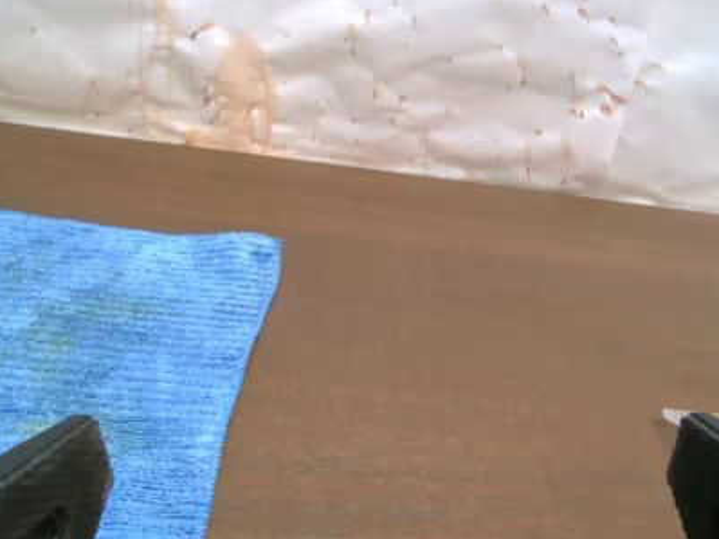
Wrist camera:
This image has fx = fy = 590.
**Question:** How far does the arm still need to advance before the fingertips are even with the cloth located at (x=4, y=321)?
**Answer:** 200 millimeters

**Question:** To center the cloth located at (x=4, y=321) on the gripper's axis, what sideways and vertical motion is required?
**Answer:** left: 234 millimeters, down: 126 millimeters

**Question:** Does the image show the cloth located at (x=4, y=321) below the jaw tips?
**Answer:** no

